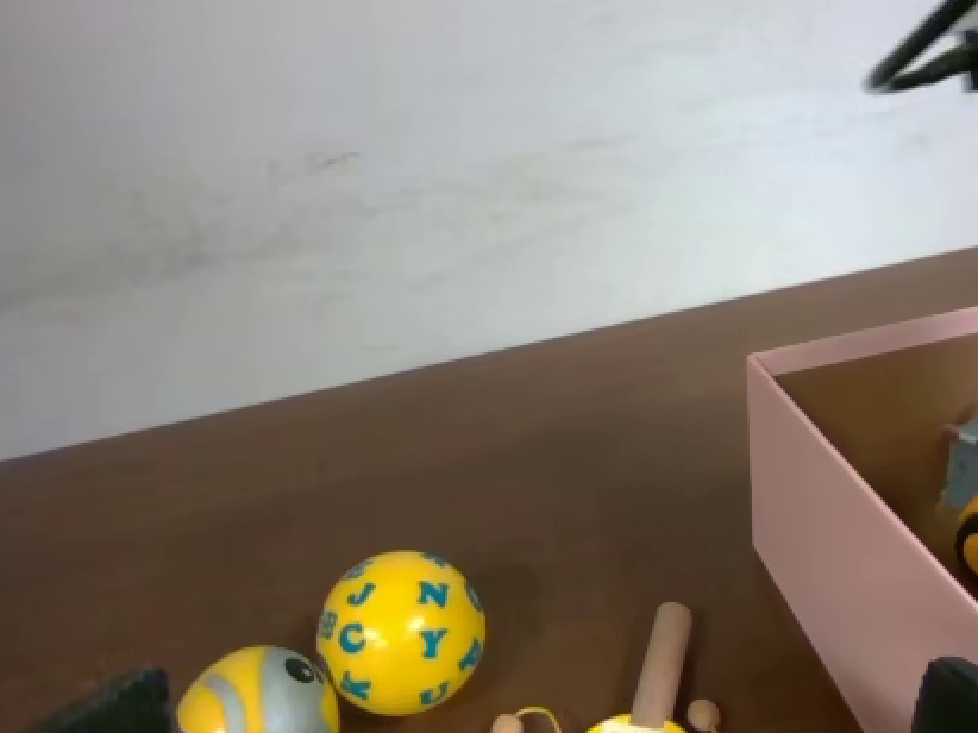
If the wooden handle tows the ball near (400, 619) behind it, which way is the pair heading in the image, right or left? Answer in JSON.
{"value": "right"}
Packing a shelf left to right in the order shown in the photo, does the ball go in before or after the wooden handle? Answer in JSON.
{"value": "before"}
